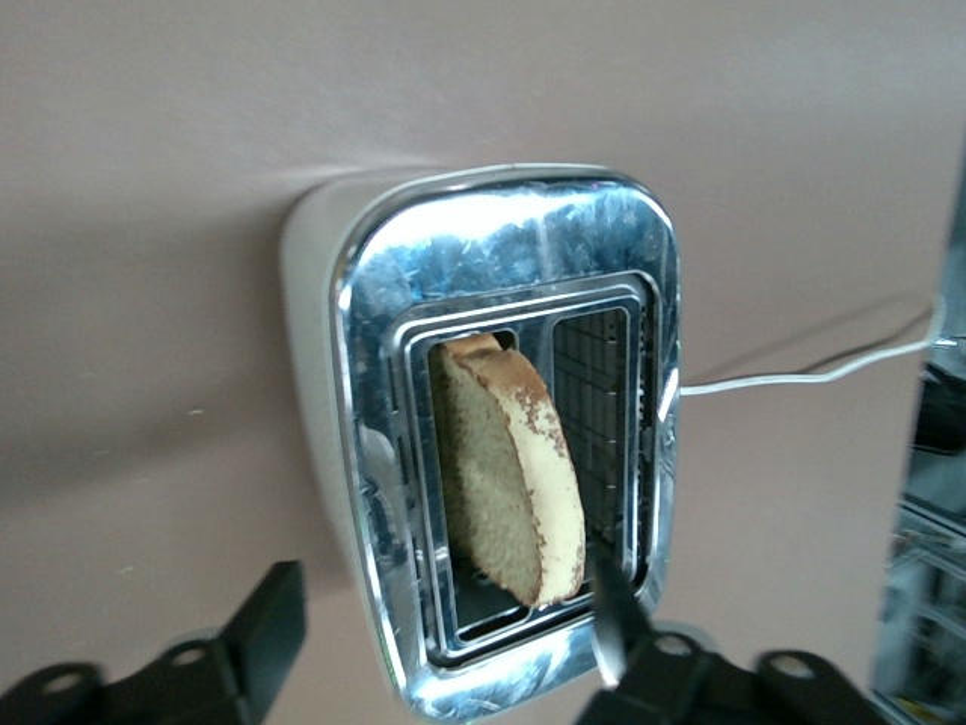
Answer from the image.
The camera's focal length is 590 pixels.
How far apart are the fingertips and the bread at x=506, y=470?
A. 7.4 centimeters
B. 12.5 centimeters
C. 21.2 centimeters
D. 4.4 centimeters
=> D
